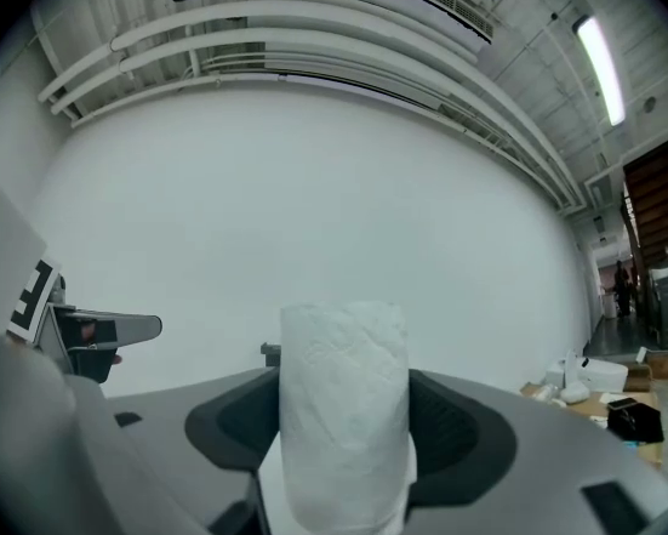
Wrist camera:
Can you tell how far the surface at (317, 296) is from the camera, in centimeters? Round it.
roughly 60 cm
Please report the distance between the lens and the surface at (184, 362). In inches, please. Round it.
roughly 18 in
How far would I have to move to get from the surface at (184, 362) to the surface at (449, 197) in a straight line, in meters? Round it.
roughly 1.41 m
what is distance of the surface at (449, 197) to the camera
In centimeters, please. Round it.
roughly 90 cm
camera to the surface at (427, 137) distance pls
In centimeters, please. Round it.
roughly 105 cm
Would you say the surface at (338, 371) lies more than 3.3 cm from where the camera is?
yes
